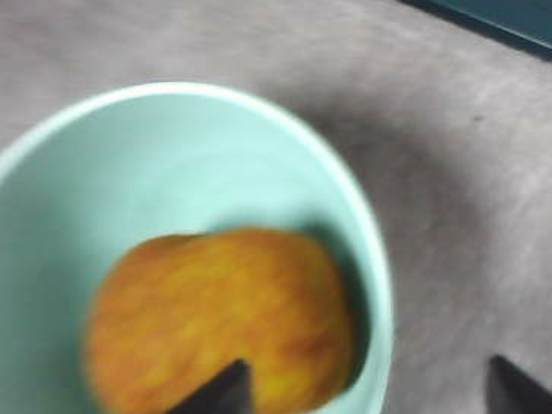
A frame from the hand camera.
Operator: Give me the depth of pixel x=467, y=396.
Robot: In camera coordinates, pixel x=467, y=396 has a depth of 0.19 metres.
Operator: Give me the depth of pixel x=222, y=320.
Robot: In camera coordinates, pixel x=222, y=320 has a depth of 0.17 metres.
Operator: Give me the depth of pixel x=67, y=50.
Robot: In camera coordinates, pixel x=67, y=50 has a depth of 0.26 metres.
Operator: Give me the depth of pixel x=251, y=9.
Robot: In camera coordinates, pixel x=251, y=9 has a depth of 0.24 metres.
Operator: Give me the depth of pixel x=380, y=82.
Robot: In camera coordinates, pixel x=380, y=82 has a depth of 0.22 metres.
